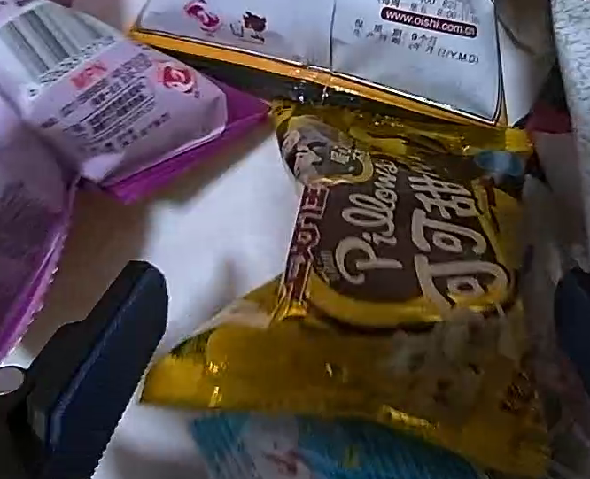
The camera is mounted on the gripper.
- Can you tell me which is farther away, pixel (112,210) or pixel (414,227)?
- Pixel (112,210)
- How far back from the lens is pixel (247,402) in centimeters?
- 10.3cm
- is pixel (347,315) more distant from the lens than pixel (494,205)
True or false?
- False
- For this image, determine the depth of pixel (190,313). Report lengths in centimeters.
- 17.3cm
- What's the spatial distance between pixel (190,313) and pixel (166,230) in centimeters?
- 2.8cm
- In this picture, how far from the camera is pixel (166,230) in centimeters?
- 17.4cm
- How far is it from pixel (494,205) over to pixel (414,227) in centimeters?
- 2.5cm
